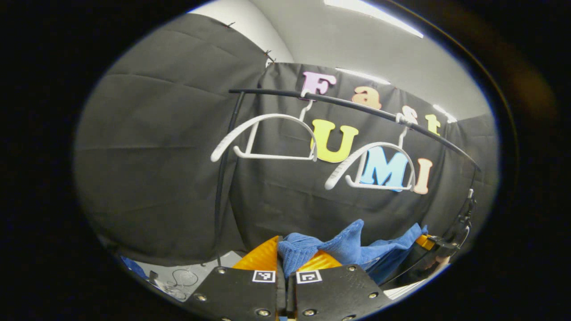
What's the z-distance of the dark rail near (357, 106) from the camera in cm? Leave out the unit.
29.1
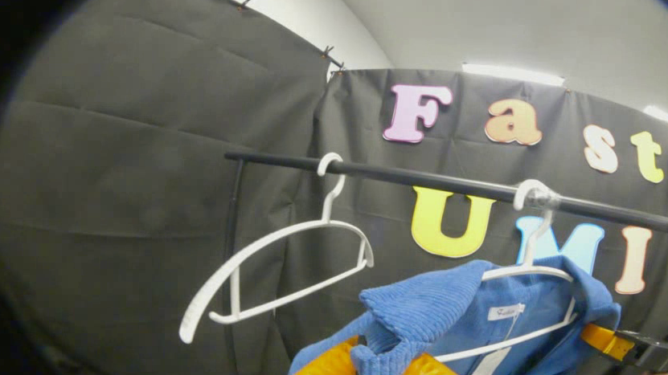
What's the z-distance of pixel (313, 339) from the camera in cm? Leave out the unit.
96.6
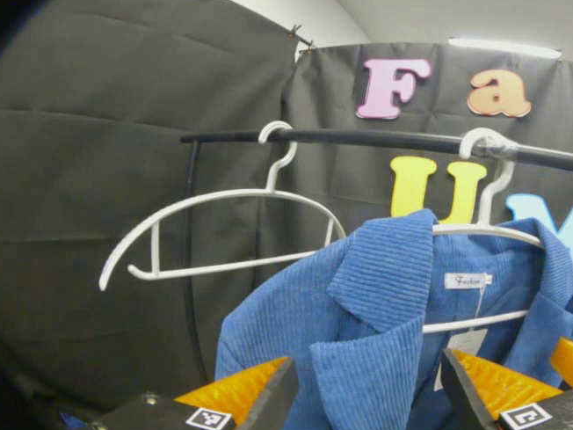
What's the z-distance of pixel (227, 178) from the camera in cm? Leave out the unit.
107.9
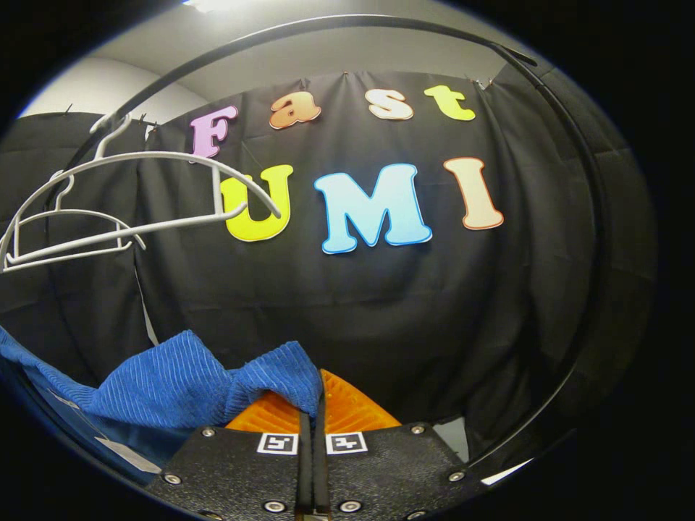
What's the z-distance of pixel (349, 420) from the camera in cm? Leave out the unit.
8.0
